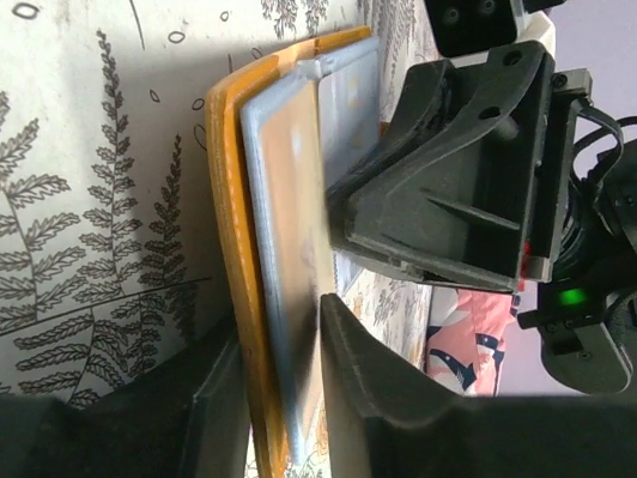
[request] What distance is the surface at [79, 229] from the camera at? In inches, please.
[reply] The surface at [79, 229] sits about 3.4 inches away.
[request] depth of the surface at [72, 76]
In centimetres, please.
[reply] That's 8.1 centimetres.
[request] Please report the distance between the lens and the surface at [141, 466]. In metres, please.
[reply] The camera is 0.048 metres from the surface at [141, 466].
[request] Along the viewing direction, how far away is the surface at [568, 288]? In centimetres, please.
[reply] 29.9 centimetres.
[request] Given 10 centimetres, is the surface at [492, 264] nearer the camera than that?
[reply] Nope.
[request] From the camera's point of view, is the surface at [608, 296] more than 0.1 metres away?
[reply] Yep.
